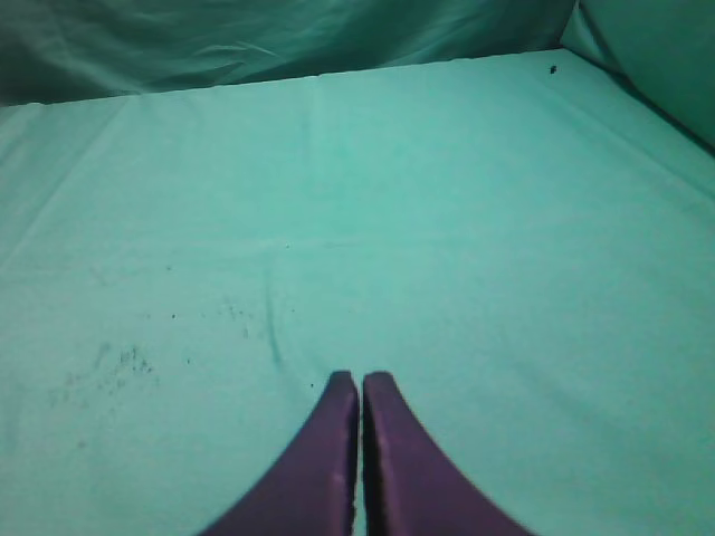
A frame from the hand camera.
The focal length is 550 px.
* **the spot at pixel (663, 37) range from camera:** 48.9 centimeters
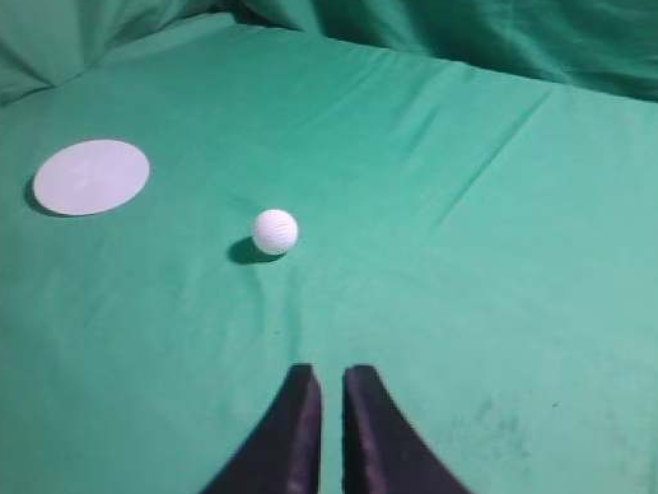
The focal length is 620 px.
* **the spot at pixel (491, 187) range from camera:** 58.6 centimeters
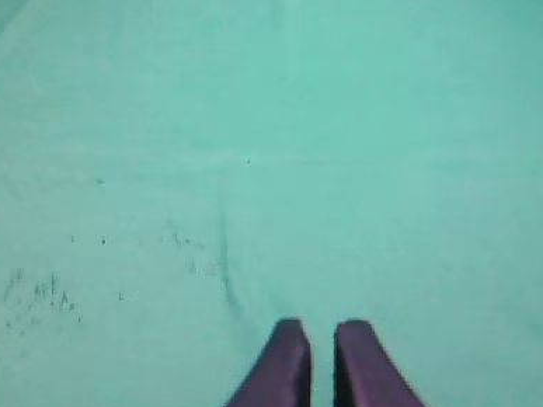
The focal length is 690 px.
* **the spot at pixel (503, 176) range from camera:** 36.1 centimeters
